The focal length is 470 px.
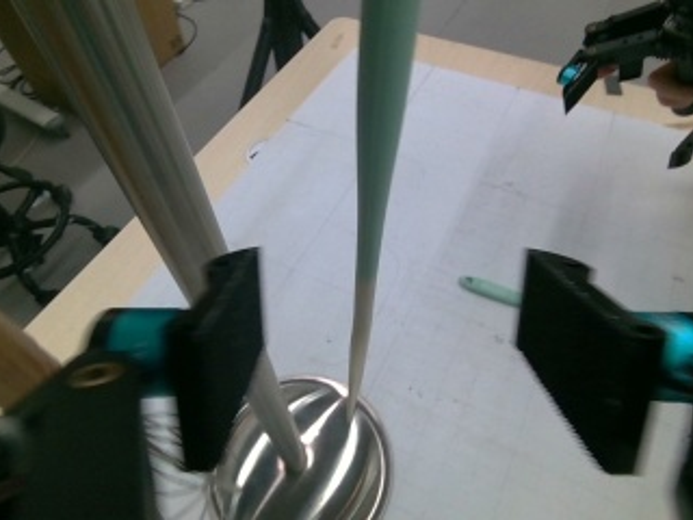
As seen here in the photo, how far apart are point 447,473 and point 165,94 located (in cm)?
35.4

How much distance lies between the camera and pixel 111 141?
0.101 m

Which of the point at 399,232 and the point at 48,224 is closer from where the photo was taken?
the point at 399,232

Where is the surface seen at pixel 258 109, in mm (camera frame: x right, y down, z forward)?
(-122, -210, 654)

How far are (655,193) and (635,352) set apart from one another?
0.555 meters

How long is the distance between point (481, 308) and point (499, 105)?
31.4 centimetres

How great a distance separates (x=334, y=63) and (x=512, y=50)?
1.318m

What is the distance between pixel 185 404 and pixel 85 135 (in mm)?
1798

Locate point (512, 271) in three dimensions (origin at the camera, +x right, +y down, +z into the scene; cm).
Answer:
(16.6, 1.2, 47.3)

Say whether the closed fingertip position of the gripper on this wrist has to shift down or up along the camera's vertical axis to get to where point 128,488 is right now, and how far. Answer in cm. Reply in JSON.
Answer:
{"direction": "down", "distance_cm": 1.7}

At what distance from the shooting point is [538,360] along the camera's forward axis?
98 millimetres

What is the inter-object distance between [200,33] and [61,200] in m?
1.043

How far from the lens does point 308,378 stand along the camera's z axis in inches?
16.30

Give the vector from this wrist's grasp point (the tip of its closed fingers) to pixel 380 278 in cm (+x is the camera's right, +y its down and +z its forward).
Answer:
(2.4, 1.1, 35.9)

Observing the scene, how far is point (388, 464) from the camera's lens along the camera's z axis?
372mm

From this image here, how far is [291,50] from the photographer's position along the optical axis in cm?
150.9

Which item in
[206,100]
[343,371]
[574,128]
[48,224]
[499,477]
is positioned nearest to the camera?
[499,477]

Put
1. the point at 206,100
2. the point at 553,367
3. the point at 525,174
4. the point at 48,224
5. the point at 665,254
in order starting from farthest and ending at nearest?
the point at 206,100, the point at 48,224, the point at 525,174, the point at 665,254, the point at 553,367

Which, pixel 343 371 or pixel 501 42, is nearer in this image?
pixel 343 371

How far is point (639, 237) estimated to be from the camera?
1.613ft

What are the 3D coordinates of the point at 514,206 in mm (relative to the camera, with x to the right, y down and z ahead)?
(186, -59, 521)

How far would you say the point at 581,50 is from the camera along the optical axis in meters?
0.392

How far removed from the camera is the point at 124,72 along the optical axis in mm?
91

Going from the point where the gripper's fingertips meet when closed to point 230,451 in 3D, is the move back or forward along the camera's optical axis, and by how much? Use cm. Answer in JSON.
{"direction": "forward", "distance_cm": 26.1}

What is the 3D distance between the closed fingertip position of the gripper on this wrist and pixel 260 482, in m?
0.303

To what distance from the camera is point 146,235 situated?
52.9 centimetres
